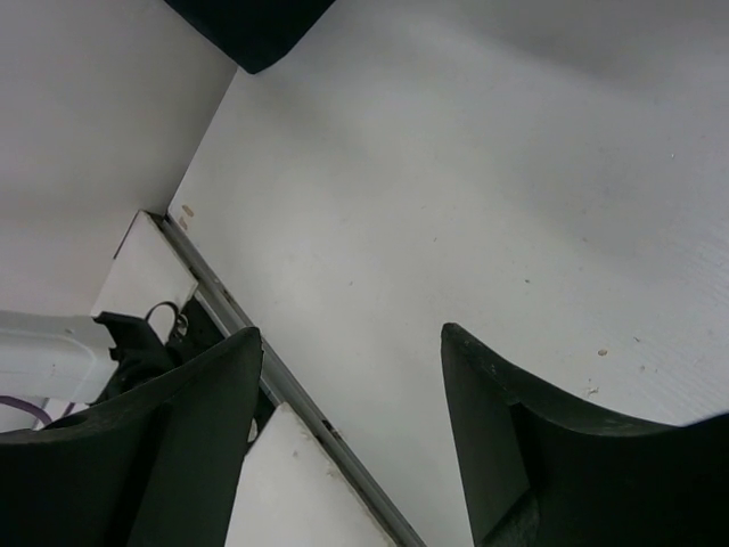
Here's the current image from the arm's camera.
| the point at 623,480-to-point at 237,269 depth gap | 48.0 cm |
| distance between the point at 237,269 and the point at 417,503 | 31.8 cm |
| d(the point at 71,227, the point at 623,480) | 72.4 cm |
